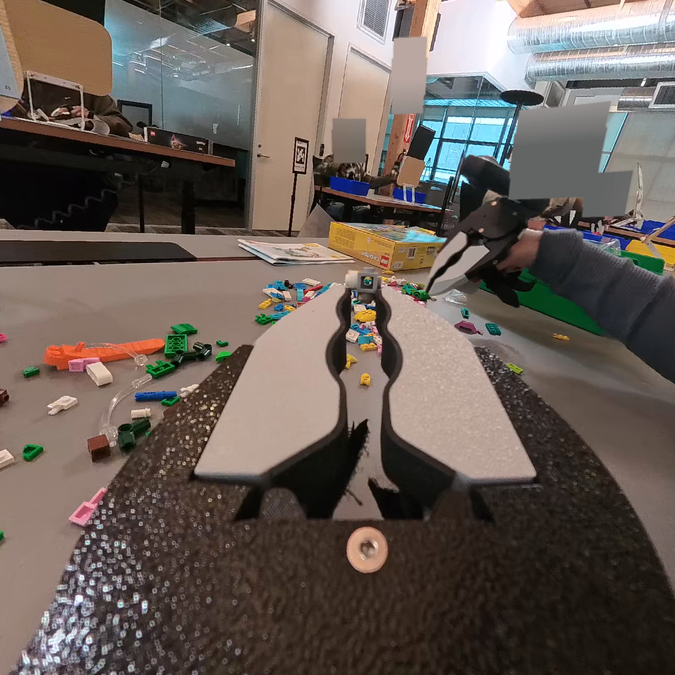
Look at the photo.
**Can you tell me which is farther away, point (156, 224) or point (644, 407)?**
point (156, 224)

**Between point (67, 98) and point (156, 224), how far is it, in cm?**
253

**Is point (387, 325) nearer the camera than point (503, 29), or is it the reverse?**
point (387, 325)

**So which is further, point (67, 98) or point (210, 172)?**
point (210, 172)

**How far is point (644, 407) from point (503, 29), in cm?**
562

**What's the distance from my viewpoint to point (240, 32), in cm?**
335

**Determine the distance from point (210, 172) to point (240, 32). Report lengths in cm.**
141

